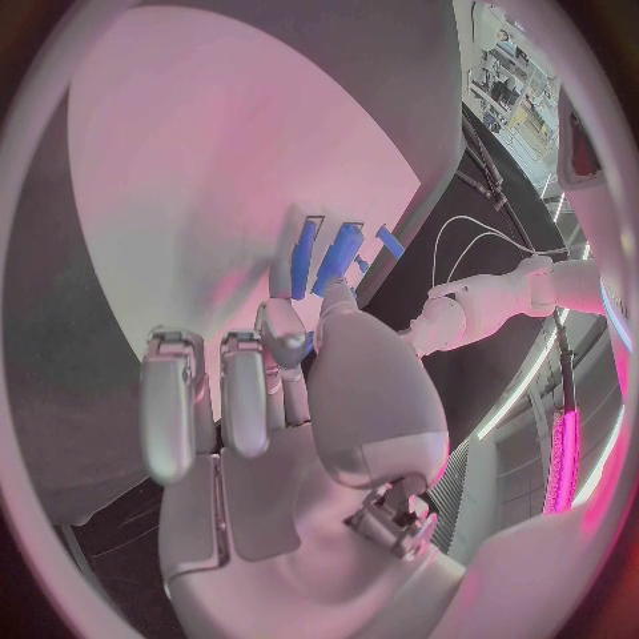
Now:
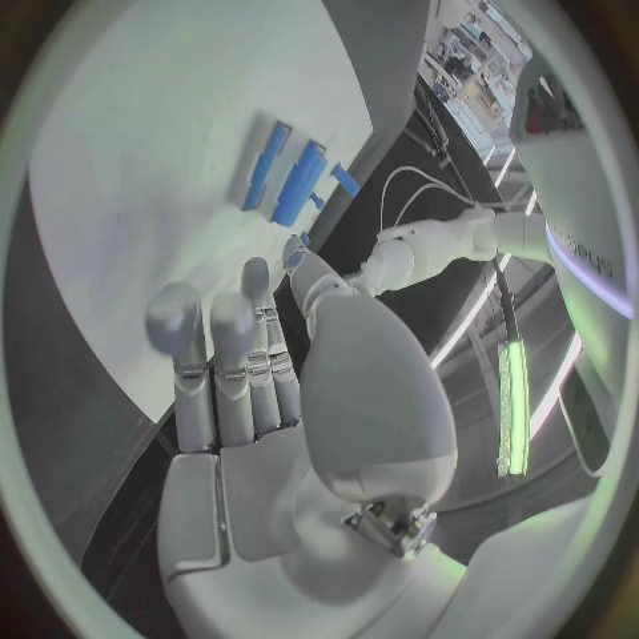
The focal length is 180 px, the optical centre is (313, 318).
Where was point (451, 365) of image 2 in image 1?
[509, 428]
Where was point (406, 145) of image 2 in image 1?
[460, 188]
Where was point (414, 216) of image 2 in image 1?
[468, 270]
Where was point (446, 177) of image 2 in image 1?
[502, 221]
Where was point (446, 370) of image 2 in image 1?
[503, 433]
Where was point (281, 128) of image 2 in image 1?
[312, 221]
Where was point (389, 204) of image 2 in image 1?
[441, 258]
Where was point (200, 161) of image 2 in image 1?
[242, 254]
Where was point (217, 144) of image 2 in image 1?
[256, 240]
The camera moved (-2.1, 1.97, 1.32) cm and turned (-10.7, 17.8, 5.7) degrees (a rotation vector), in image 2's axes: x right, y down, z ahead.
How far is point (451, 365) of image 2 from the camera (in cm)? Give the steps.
In image 1: (509, 428)
Lens distortion: too large to triangulate
Depth by eye: about 254.3 cm
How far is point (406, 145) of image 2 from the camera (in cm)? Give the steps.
In image 1: (460, 188)
Lens distortion: too large to triangulate
Depth by eye: about 51.4 cm
